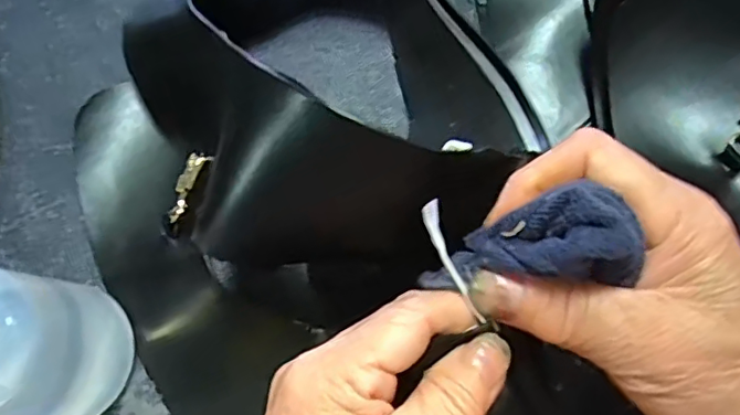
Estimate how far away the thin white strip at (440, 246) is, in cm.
19.7
